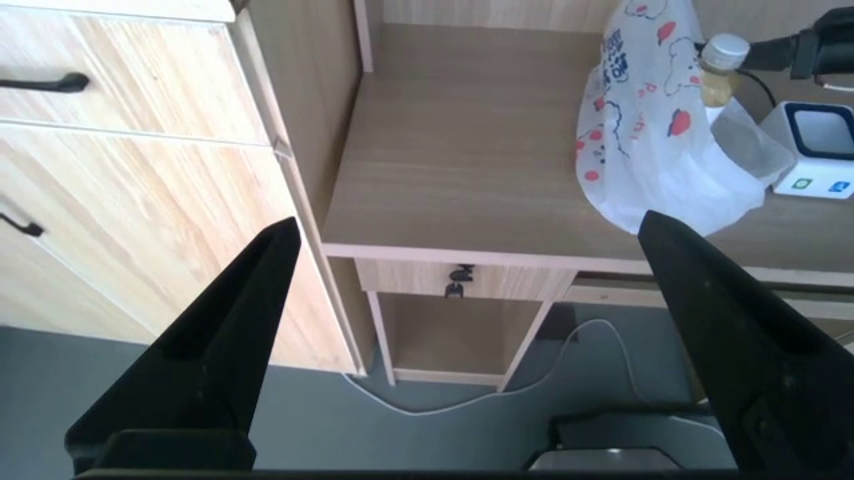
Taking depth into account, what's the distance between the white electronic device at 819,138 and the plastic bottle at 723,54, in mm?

A string stretched from the white electronic device at 819,138 to the plastic bottle at 723,54 would measure 219 millimetres.

